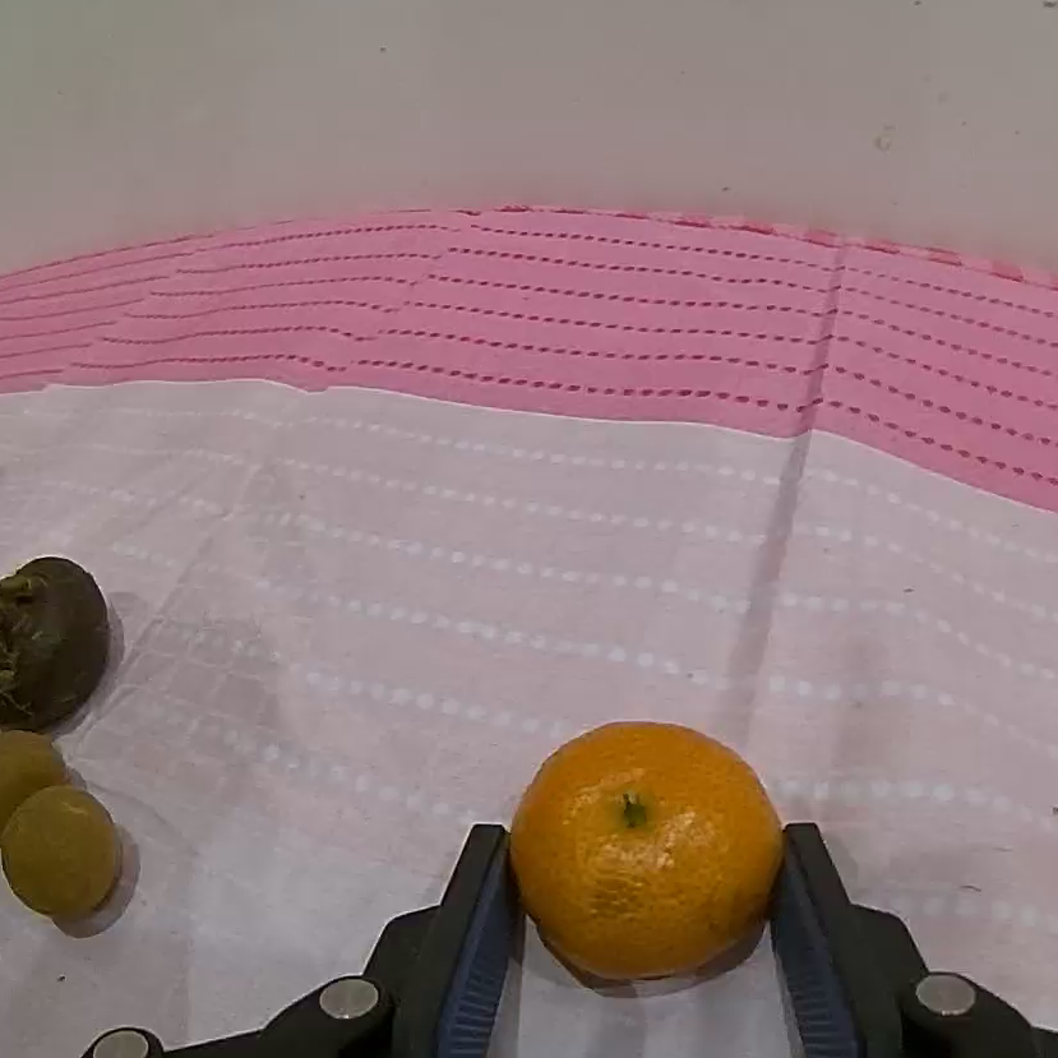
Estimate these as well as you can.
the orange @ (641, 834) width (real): 3.7cm
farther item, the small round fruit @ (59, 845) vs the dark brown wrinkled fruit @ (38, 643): the dark brown wrinkled fruit
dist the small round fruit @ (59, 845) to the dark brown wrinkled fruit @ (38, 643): 5.1cm
